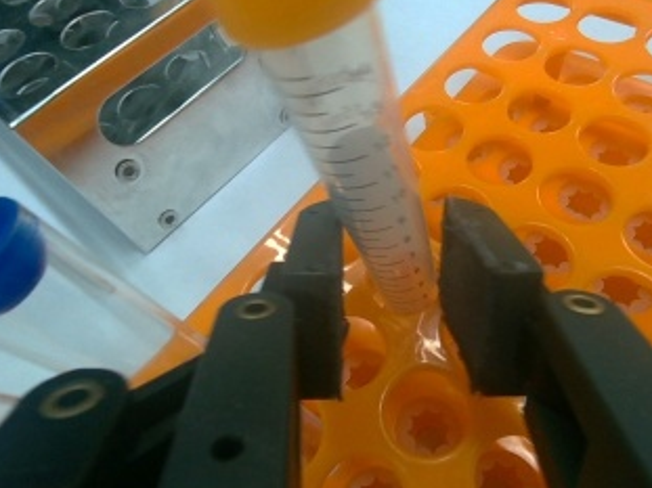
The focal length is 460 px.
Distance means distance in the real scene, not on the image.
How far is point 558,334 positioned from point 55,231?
0.702 ft

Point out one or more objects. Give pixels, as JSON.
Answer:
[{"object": "orange cap", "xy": [294, 11]}]

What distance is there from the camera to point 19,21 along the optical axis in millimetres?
162

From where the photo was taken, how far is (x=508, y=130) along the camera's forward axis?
0.418 feet

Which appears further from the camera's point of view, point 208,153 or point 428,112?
point 208,153

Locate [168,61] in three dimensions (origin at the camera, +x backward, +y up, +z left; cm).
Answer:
(-15.7, 6.2, 5.3)

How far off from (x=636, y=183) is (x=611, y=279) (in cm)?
2.9

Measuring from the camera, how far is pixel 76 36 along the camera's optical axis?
151mm

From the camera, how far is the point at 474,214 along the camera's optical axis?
0.09 meters

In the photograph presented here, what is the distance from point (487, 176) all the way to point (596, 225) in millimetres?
30

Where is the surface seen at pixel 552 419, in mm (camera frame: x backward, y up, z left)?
(-64, -26, -33)

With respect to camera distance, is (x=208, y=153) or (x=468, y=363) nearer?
(x=468, y=363)

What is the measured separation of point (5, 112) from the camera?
5.46 inches

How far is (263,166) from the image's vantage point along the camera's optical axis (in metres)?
0.21

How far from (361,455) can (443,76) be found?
0.375 ft

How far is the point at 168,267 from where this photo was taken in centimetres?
19.0

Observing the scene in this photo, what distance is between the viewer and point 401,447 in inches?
3.68

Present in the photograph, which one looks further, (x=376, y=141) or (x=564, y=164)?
(x=564, y=164)
